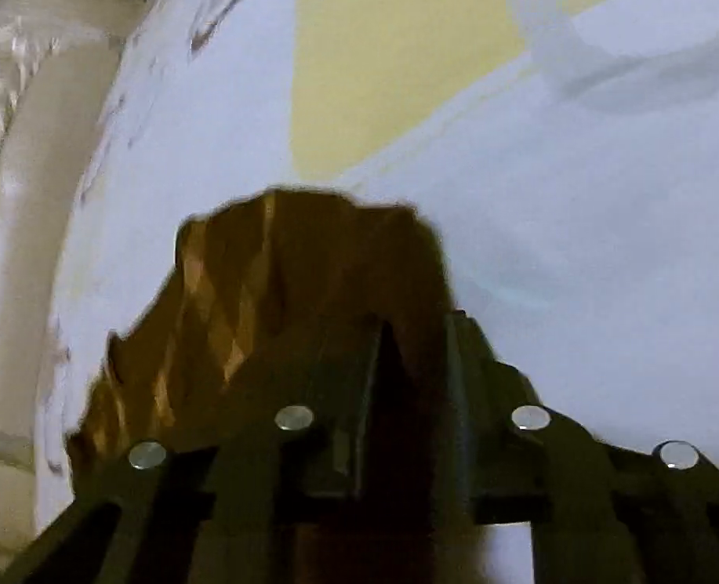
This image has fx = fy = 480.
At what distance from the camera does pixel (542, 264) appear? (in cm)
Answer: The depth of pixel (542, 264) is 12.4 cm.
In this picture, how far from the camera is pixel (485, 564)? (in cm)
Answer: Along the camera's viewing axis, pixel (485, 564) is 11.2 cm out.
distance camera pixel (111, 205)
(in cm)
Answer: The range from the camera to pixel (111, 205) is 66.1 cm.
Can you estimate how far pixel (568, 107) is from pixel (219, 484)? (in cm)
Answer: Straight-line distance, pixel (219, 484) to pixel (568, 107): 13.1 cm.
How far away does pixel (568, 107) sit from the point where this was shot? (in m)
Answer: Looking through the camera, pixel (568, 107) is about 0.126 m away.
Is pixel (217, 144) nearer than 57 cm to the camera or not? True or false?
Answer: True
